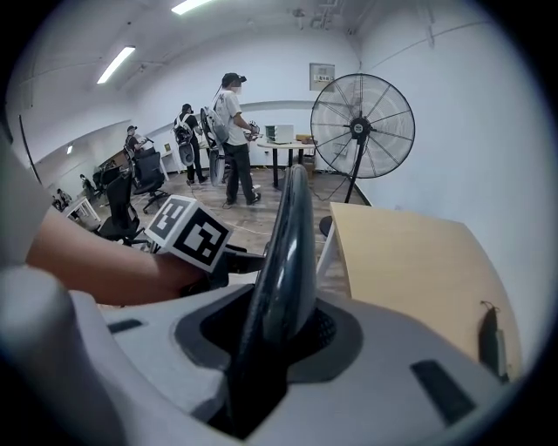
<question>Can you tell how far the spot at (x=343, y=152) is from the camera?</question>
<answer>Close to 93.7 cm.</answer>
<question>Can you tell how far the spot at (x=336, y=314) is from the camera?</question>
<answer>Close to 6.2 cm.</answer>
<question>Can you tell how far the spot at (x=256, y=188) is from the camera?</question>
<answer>Close to 227.1 cm.</answer>
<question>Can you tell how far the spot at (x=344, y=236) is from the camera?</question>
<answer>Close to 38.2 cm.</answer>
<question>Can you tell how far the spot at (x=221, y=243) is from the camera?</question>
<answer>Close to 16.3 cm.</answer>
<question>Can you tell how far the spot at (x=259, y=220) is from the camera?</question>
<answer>Close to 164.8 cm.</answer>
